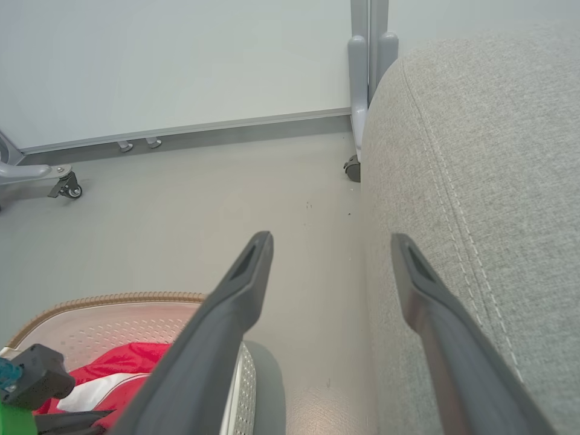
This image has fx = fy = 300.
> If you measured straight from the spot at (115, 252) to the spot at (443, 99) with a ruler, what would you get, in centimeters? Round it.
68 centimeters or so.
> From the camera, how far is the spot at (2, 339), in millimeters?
It's 572 millimeters away.
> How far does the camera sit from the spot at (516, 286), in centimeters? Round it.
It's 12 centimeters away.
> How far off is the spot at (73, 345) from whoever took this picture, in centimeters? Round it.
I'd say 42 centimeters.
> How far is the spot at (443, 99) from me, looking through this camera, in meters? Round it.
I'd estimate 0.22 meters.
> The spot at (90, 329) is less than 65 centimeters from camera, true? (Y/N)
Y
